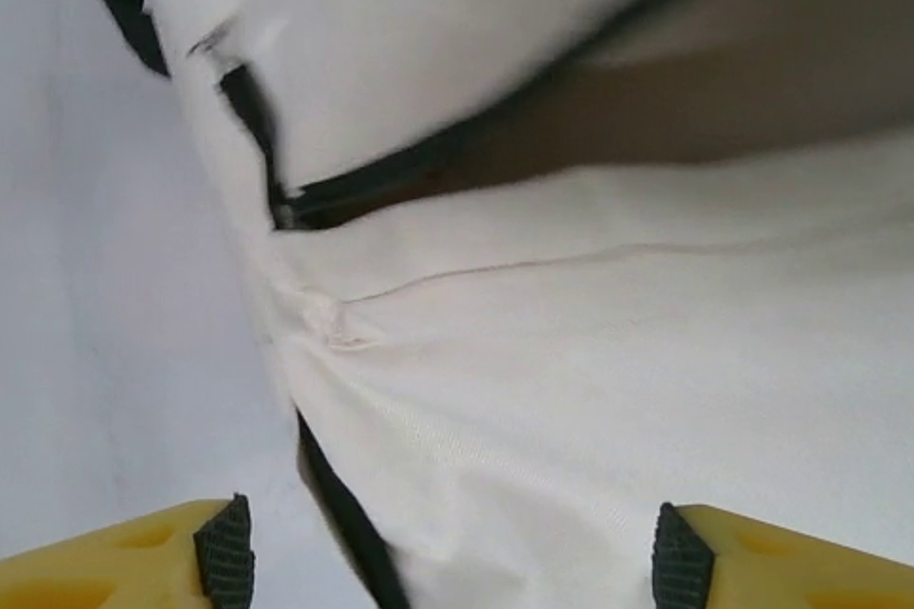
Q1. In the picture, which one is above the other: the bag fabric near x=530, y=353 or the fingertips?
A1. the bag fabric near x=530, y=353

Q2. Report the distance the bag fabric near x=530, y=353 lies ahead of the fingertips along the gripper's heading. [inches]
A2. 3.5

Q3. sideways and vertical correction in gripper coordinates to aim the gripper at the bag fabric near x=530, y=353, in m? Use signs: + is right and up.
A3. [0.019, -0.029]

